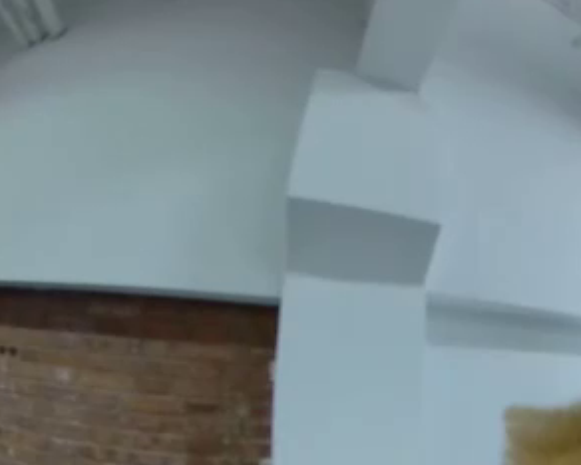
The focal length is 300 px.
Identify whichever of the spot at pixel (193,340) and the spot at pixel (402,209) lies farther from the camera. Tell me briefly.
The spot at pixel (193,340) is further.
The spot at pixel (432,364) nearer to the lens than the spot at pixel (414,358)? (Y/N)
N
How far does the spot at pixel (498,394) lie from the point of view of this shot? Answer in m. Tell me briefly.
The spot at pixel (498,394) sits about 0.78 m away.
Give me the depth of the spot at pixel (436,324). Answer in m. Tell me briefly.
0.93 m, roughly.
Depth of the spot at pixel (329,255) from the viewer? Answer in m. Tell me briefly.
It's about 0.82 m away.
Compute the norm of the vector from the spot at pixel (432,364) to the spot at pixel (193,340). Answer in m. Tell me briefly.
Estimated: 0.80 m.
